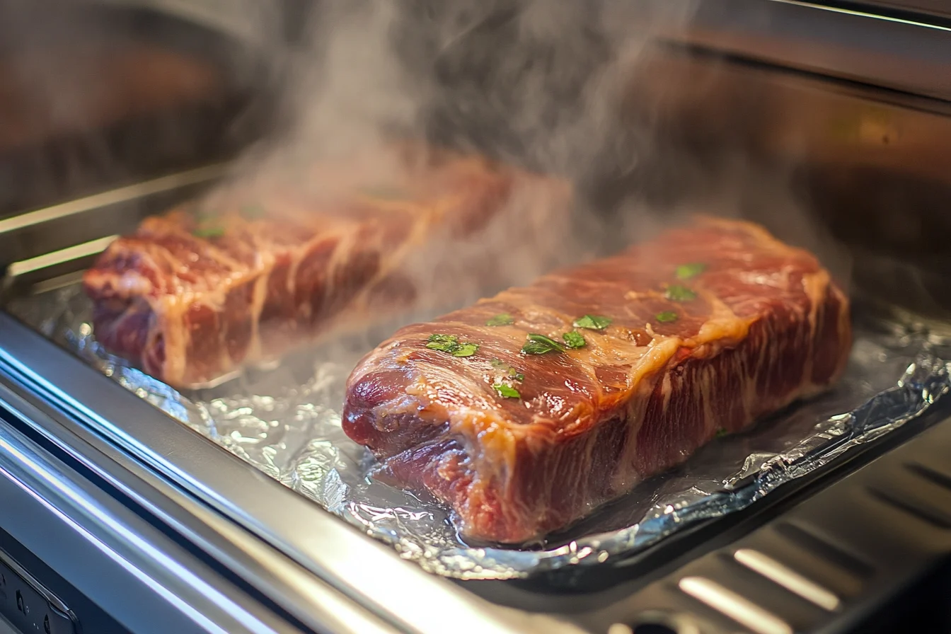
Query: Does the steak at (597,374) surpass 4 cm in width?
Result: Yes
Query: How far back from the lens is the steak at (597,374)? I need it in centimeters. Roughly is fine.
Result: About 49 cm.
